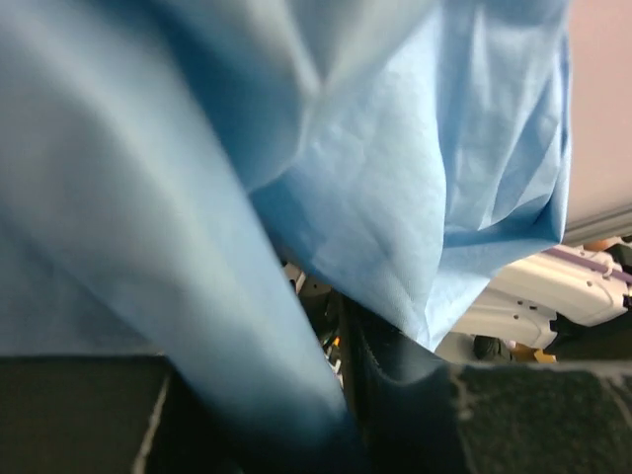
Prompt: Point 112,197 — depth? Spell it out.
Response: six centimetres

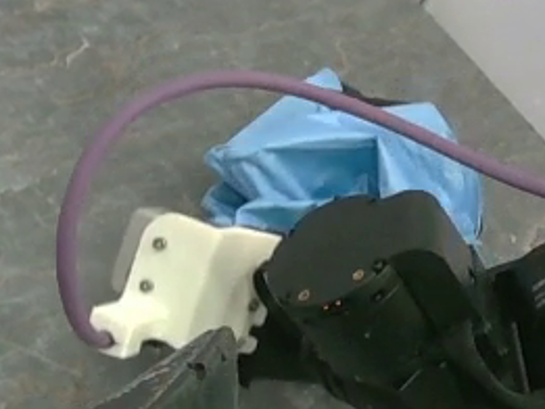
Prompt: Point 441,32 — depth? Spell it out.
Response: ninety-nine centimetres

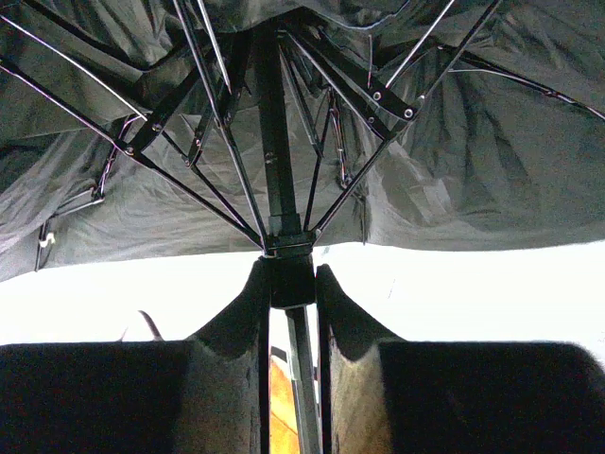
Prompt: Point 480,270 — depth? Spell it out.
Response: sixty centimetres

